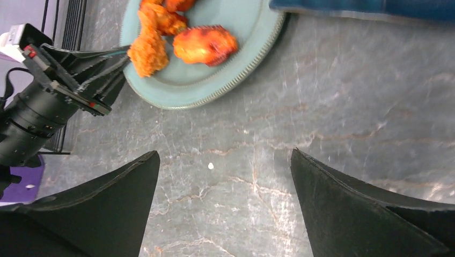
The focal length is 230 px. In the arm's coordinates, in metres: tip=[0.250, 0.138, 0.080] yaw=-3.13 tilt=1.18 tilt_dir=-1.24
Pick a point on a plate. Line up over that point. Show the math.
Plate: pixel (185, 85)
Where the gripper would land: (273, 159)
Gap right in the image ≈ -0.086 m
Gap up in the image ≈ 0.081 m
Image right, in the arm's axes = (cos(yaw), sin(yaw)) = (cos(-3.13), sin(-3.13)) = (-1.000, -0.012)
Image up, in the arm's axes = (-sin(yaw), cos(yaw)) = (0.012, -1.000)
Move = gap right × image right + gap up × image up = -0.086 × (-1.000, -0.012) + 0.081 × (0.012, -1.000) = (0.087, -0.080) m
Target = tip + move = (0.250, 0.138) + (0.087, -0.080) = (0.337, 0.058) m
Distance to move = √(0.087² + (-0.080)²) = 0.118 m
Lined up already (within 0.02 m)? 0.118 ≥ 0.02, so no
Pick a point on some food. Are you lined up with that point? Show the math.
Food: pixel (206, 45)
Where the gripper would land: (273, 159)
Gap right in the image ≈ -0.053 m
Gap up in the image ≈ 0.116 m
Image right, in the arm's axes = (cos(yaw), sin(yaw)) = (cos(-3.13), sin(-3.13)) = (-1.000, -0.012)
Image up, in the arm's axes = (-sin(yaw), cos(yaw)) = (0.012, -1.000)
Move = gap right × image right + gap up × image up = -0.053 × (-1.000, -0.012) + 0.116 × (0.012, -1.000) = (0.054, -0.115) m
Target = tip + move = (0.250, 0.138) + (0.054, -0.115) = (0.304, 0.023) m
Distance to move = √(0.054² + (-0.115)²) = 0.127 m
Lined up (within 0.02 m)? 0.127 ≥ 0.02, so no
